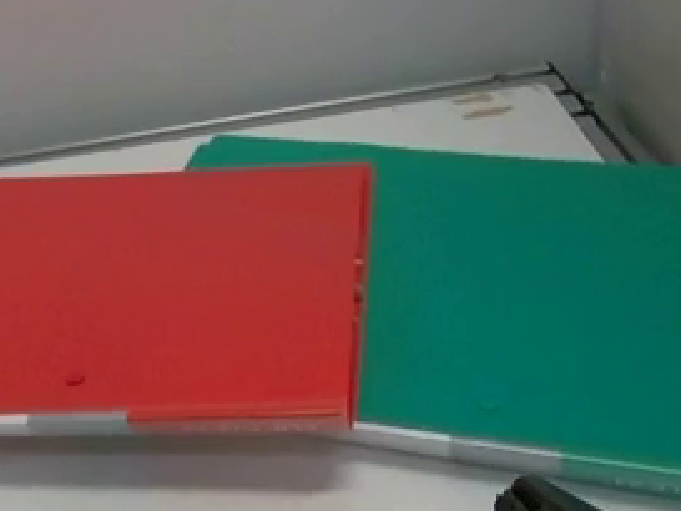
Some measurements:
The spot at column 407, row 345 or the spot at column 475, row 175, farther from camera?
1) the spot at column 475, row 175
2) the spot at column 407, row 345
1) the spot at column 475, row 175

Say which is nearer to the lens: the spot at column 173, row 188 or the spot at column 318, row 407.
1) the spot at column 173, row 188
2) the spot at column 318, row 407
2) the spot at column 318, row 407

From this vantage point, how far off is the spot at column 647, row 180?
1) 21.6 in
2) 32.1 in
1) 21.6 in

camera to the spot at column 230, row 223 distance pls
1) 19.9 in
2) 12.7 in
1) 19.9 in

